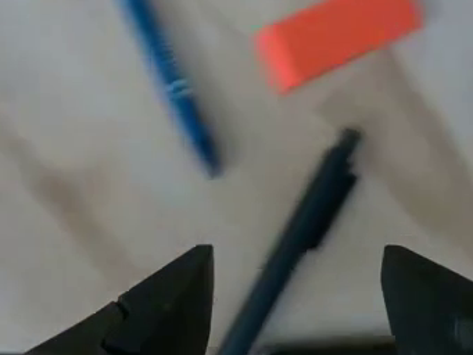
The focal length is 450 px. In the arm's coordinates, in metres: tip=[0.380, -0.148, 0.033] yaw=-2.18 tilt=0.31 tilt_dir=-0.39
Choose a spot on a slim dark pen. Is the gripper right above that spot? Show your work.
Slim dark pen: at (283, 262)
Spot straight below the gripper: (304, 240)
Offset right in the image ≈ -0.007 m
Offset up in the image ≈ -0.007 m
Image right, in the arm's axes = (cos(yaw), sin(yaw)) = (cos(-2.18), sin(-2.18)) = (-0.572, -0.820)
Image up, in the arm's axes = (-sin(yaw), cos(yaw)) = (0.820, -0.572)
Move = offset right * image right + offset up * image up = -0.007 * (-0.572, -0.820) + (-0.007) * (0.820, -0.572) = (-0.002, 0.010) m
New position = tip + move = (0.380, -0.148) + (-0.002, 0.010) = (0.378, -0.138) m
Length of the move = sqrt((-0.002)^2 + 0.010^2) = 0.010 m
Lined up (within 0.02 m)? 0.010 < 0.02, so yes
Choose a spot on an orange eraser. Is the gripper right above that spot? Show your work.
Orange eraser: at (341, 28)
Spot straight below the gripper: (304, 240)
Offset right in the image ≈ 0.012 m
Offset up in the image ≈ 0.070 m
Image right, in the arm's axes = (cos(yaw), sin(yaw)) = (cos(-2.18), sin(-2.18)) = (-0.572, -0.820)
Image up, in the arm's axes = (-sin(yaw), cos(yaw)) = (0.820, -0.572)
Move = offset right * image right + offset up * image up = 0.012 * (-0.572, -0.820) + 0.070 * (0.820, -0.572) = (0.051, -0.050) m
New position = tip + move = (0.380, -0.148) + (0.051, -0.050) = (0.431, -0.198) m
Length of the move = sqrt(0.051^2 + (-0.050)^2) = 0.071 m
Lined up (within 0.02 m)? 0.071 >= 0.02, so no
